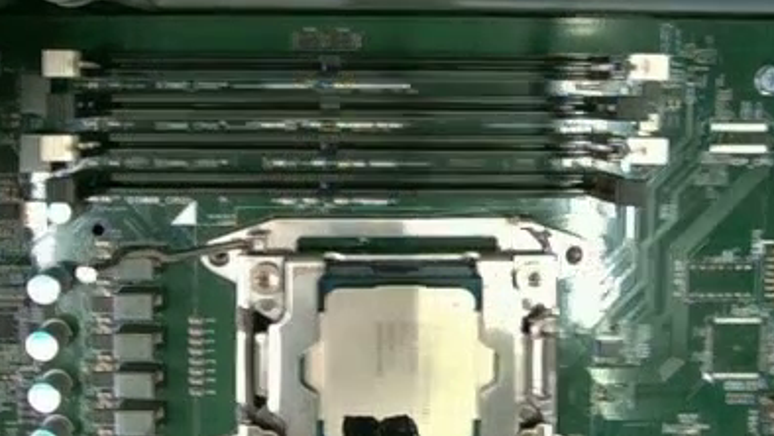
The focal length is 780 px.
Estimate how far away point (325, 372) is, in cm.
20.0
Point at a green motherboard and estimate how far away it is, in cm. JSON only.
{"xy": [731, 169], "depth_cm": 20.7}
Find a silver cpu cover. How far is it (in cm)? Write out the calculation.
Pixel: (366, 317)
Edges: (238, 357), (554, 357)
Size in pixels = 554 − 238 = 316 px
Real size ≈ 8.2 cm
Distance from the camera = focal length × real size / size in pixels = 780 × 8.2 / 316 = 20.2 cm
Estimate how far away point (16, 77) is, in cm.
20.3
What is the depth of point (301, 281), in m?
0.198
